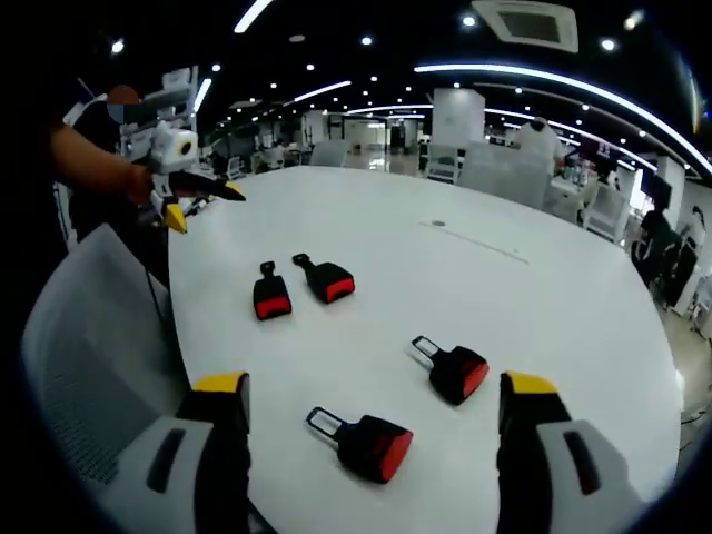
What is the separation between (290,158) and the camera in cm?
523.5

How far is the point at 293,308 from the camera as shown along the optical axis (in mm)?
313

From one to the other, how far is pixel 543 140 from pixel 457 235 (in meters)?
2.337

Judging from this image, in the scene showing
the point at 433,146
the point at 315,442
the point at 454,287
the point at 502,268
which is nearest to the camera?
the point at 315,442

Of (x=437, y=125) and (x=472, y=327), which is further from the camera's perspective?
(x=437, y=125)

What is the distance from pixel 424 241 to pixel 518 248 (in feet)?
0.806

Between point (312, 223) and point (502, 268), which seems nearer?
point (502, 268)

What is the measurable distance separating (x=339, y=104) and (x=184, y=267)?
7.365 meters

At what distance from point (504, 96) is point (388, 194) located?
5851 mm

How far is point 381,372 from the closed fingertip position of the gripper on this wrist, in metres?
0.113

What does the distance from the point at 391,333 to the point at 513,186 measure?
1029mm

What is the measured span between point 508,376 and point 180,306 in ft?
1.412

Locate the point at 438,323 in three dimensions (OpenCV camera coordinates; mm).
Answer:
(96, 64, 288)

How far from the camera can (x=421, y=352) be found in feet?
0.800

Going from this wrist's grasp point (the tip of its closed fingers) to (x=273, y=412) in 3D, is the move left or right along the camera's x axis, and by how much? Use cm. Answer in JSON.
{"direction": "left", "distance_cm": 9.0}

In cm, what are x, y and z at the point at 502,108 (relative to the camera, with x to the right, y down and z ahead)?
(358.8, -428.4, 417.4)

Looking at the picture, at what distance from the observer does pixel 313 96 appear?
5.290 m

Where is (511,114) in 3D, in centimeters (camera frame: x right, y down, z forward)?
(385.6, -418.0, 418.0)

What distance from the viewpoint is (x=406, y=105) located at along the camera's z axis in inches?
208.55

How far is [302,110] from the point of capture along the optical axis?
5.546 metres

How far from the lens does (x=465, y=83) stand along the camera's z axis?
3.598 metres

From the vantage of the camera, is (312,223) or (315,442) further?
(312,223)

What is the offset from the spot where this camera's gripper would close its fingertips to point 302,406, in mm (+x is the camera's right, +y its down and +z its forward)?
(-63, 65, 67)

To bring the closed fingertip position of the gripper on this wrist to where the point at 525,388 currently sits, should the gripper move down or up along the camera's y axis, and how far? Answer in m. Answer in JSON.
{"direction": "up", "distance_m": 0.022}

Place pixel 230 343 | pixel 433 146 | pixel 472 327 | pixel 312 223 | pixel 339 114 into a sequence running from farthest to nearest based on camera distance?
pixel 339 114, pixel 433 146, pixel 312 223, pixel 472 327, pixel 230 343

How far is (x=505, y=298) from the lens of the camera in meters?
0.325

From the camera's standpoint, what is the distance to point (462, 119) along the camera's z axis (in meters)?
3.928
